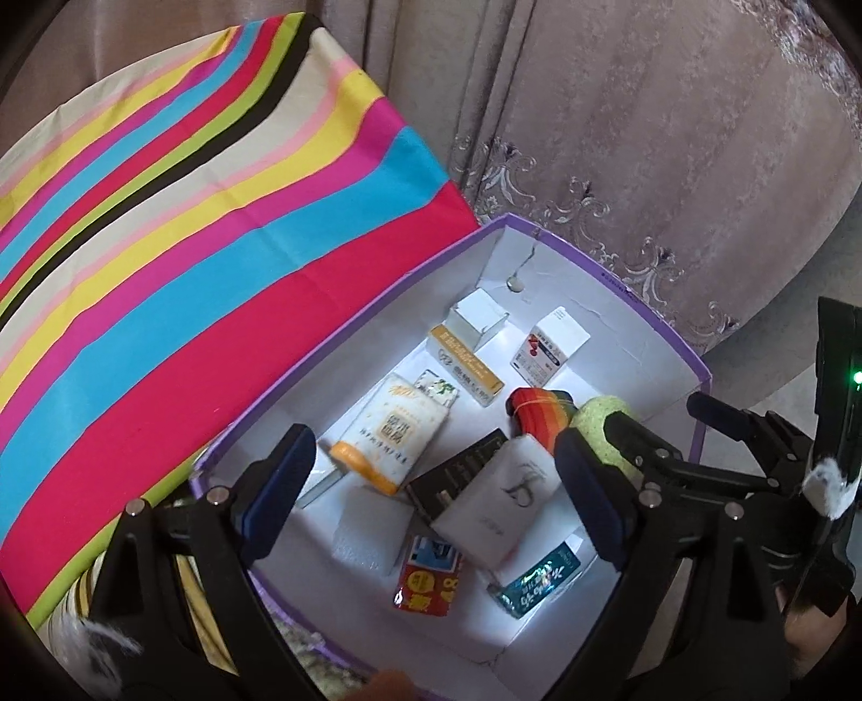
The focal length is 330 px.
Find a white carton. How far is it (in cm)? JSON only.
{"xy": [555, 339], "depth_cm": 26.7}
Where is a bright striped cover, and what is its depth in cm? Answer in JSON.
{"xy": [208, 212], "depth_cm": 23.1}
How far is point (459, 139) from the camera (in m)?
0.86
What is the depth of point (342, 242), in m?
0.23
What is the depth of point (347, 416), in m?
0.27
